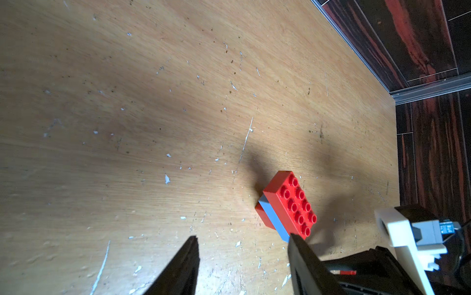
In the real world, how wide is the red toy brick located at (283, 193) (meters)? 0.033 meters
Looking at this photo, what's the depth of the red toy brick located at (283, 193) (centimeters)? 15.8 centimeters
